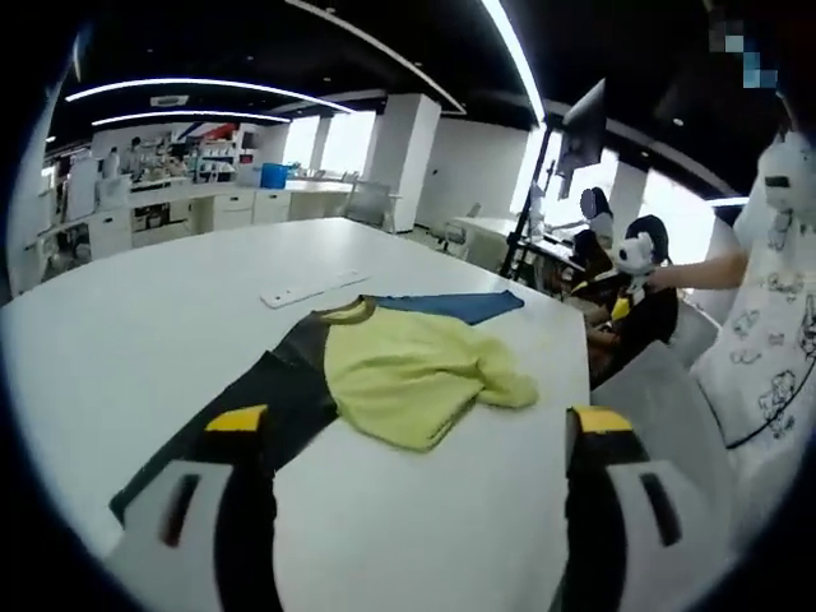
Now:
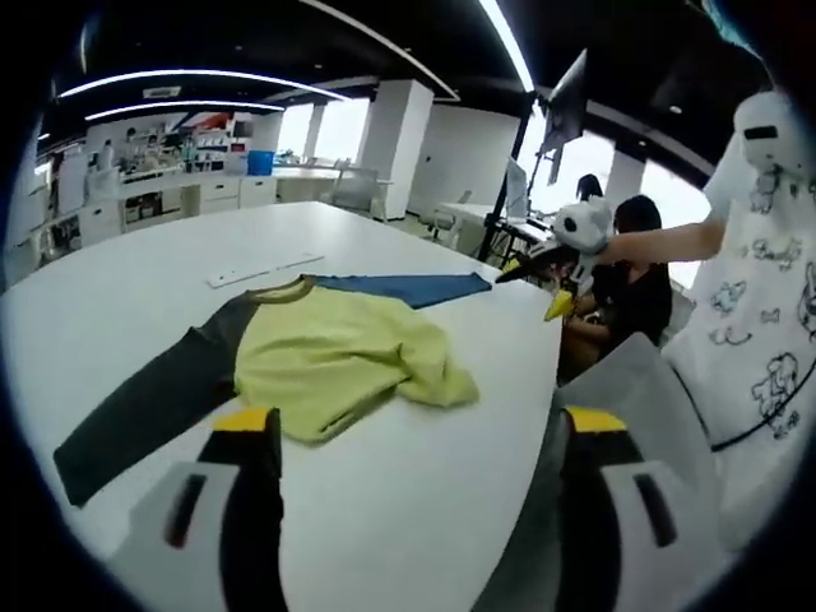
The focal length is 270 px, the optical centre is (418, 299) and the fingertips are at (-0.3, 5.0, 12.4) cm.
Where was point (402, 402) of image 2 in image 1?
[483, 407]
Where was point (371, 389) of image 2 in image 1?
[462, 399]
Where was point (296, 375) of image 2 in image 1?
[392, 391]
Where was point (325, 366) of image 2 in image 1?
[416, 382]
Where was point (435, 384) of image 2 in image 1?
[510, 390]
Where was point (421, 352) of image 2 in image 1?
[492, 364]
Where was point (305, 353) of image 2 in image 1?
[394, 371]
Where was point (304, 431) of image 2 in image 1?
[413, 440]
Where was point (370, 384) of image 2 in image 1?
[460, 395]
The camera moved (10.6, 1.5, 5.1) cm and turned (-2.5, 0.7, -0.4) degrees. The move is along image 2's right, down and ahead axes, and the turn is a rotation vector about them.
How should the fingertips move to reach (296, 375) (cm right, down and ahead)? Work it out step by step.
In image 1: (392, 391)
Lens distortion: too large to triangulate
Depth ≈ 29.0 cm
Right of the camera ≈ -14.5 cm
Down from the camera ≈ 9.1 cm
From the fingertips = (right, down, depth) - fingertips = (-14.5, 9.1, 29.0) - (-0.3, 5.0, 12.4) = (-14.2, 4.1, 16.6) cm
If I closed now, would that point be between the fingertips? no
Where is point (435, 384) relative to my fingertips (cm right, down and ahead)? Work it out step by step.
In image 1: (510, 390)
Lens distortion: too large to triangulate
Depth ≈ 31.3 cm
Right of the camera ≈ 2.1 cm
Down from the camera ≈ 10.3 cm
From the fingertips = (right, down, depth) - fingertips = (2.1, 10.3, 31.3) - (-0.3, 5.0, 12.4) = (2.4, 5.3, 18.9) cm
If I closed now, would that point be between the fingertips? no
